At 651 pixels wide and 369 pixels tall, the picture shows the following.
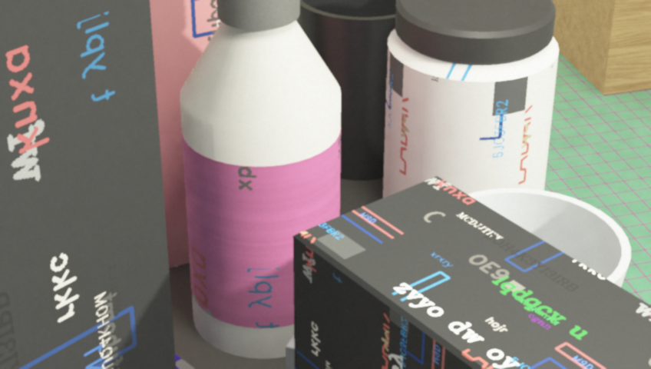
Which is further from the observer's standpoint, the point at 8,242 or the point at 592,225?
the point at 592,225

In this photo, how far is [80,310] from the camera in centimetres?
24.3

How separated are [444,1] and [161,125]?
0.131 m

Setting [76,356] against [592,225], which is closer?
[76,356]

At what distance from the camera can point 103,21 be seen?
0.221 m

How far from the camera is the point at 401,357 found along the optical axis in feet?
0.748

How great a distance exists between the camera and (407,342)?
225mm

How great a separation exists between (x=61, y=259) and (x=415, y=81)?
0.321 meters

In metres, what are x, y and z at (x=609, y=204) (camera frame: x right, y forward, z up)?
(0.462, 2.092, -0.033)

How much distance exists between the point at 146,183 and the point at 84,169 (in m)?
0.016

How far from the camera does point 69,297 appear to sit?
239 mm

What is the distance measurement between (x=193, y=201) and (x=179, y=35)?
70 mm

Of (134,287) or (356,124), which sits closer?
(134,287)

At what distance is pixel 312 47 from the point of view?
0.474 meters

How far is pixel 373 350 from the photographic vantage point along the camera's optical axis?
23.5 cm

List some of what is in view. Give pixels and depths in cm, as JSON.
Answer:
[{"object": "bottle", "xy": [256, 171], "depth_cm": 46.5}]

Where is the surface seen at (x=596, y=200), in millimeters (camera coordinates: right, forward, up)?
(445, 2104, -26)

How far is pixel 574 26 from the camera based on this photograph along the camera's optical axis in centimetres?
250.1
